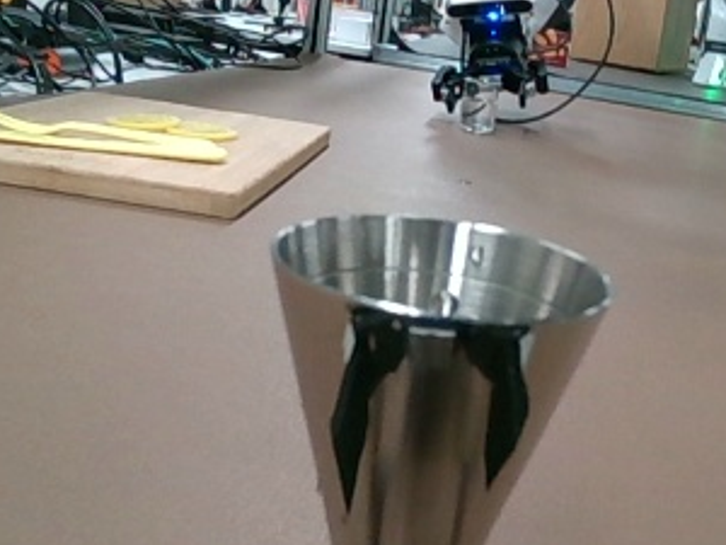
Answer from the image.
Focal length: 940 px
Query: So how far away from us is the spot at x=712, y=272 in this picture?
Result: Around 61.3 cm.
Query: Distance of the spot at x=712, y=272 relative to the spot at x=330, y=161?
Result: Around 34.9 cm.
Query: Camera distance of the spot at x=231, y=161?
Result: Around 67.9 cm.
Query: Which one is less deep in the scene, the spot at x=473, y=18 or the spot at x=85, y=429?
Result: The spot at x=85, y=429.
